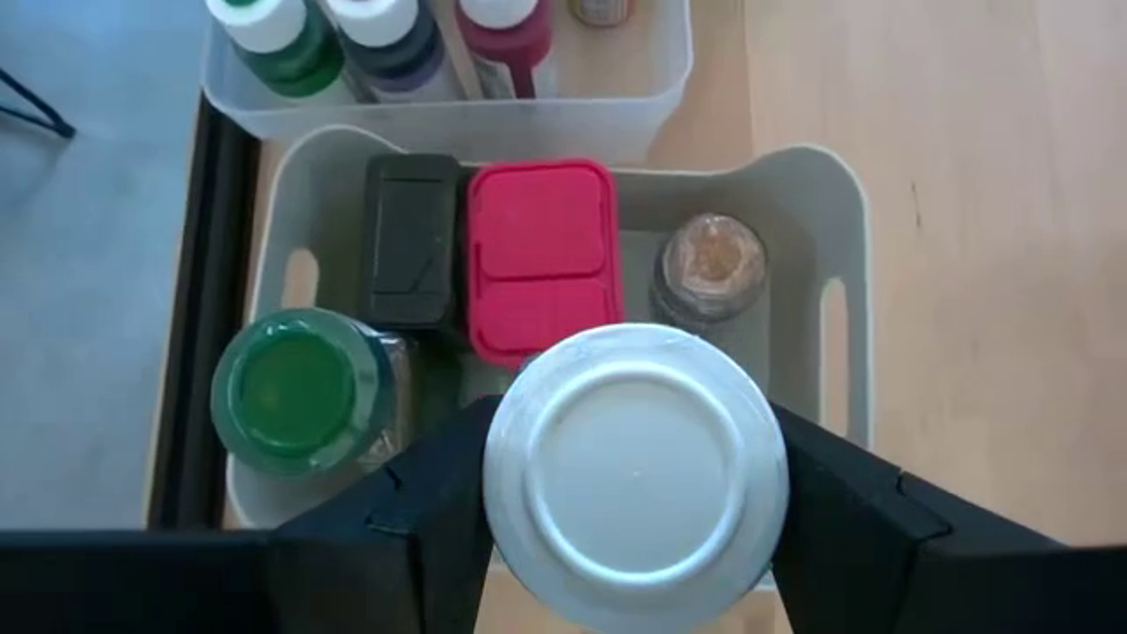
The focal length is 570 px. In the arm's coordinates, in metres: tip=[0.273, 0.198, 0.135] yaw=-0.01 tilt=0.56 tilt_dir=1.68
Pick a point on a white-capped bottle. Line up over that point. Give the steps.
White-capped bottle: at (634, 462)
Spot straight below the gripper: (621, 422)
Offset right in the picture ≈ 0.001 m
Offset up in the picture ≈ -0.007 m
Picture right, in the arm's axes = (cos(yaw), sin(yaw)) = (cos(-0.01), sin(-0.01)) = (1.000, -0.010)
Picture up, in the arm's axes = (-sin(yaw), cos(yaw)) = (0.010, 1.000)
Move = offset right × picture right + offset up × picture up = 0.001 × (1.000, -0.010) + (-0.007) × (0.010, 1.000) = (0.001, -0.007) m
Target = tip + move = (0.273, 0.198) + (0.001, -0.007) = (0.274, 0.191) m
Distance to move = √(0.001² + (-0.007)²) = 0.007 m
Already lined up (within 0.02 m)? 0.007 < 0.02, so yes
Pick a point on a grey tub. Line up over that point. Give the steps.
Grey tub: at (844, 249)
Spot straight below the gripper: (621, 422)
Offset right in the picture ≈ 0.075 m
Offset up in the picture ≈ 0.059 m
Picture right, in the arm's axes = (cos(yaw), sin(yaw)) = (cos(-0.01), sin(-0.01)) = (1.000, -0.010)
Picture up, in the arm's axes = (-sin(yaw), cos(yaw)) = (0.010, 1.000)
Move = offset right × picture right + offset up × picture up = 0.075 × (1.000, -0.010) + 0.059 × (0.010, 1.000) = (0.076, 0.058) m
Target = tip + move = (0.273, 0.198) + (0.076, 0.058) = (0.349, 0.256) m
Distance to move = √(0.076² + 0.058²) = 0.096 m
Already lined up (within 0.02 m)? 0.096 ≥ 0.02, so no
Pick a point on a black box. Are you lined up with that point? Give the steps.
Black box: at (409, 238)
Spot straight below the gripper: (621, 422)
Offset right in the picture ≈ -0.065 m
Offset up in the picture ≈ 0.059 m
Picture right, in the arm's axes = (cos(yaw), sin(yaw)) = (cos(-0.01), sin(-0.01)) = (1.000, -0.010)
Picture up, in the arm's axes = (-sin(yaw), cos(yaw)) = (0.010, 1.000)
Move = offset right × picture right + offset up × picture up = -0.065 × (1.000, -0.010) + 0.059 × (0.010, 1.000) = (-0.064, 0.060) m
Target = tip + move = (0.273, 0.198) + (-0.064, 0.060) = (0.209, 0.258) m
Distance to move = √((-0.064)² + 0.060²) = 0.088 m
Lined up (within 0.02 m)? 0.088 ≥ 0.02, so no
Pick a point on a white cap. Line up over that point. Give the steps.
White cap: at (530, 530)
Spot straight below the gripper: (621, 422)
Offset right in the picture ≈ -0.014 m
Offset up in the picture ≈ -0.016 m
Picture right, in the arm's axes = (cos(yaw), sin(yaw)) = (cos(-0.01), sin(-0.01)) = (1.000, -0.010)
Picture up, in the arm's axes = (-sin(yaw), cos(yaw)) = (0.010, 1.000)
Move = offset right × picture right + offset up × picture up = -0.014 × (1.000, -0.010) + (-0.016) × (0.010, 1.000) = (-0.014, -0.016) m
Target = tip + move = (0.273, 0.198) + (-0.014, -0.016) = (0.259, 0.182) m
Distance to move = √((-0.014)² + (-0.016)²) = 0.021 m
Already lined up (within 0.02 m)? 0.021 ≥ 0.02, so no
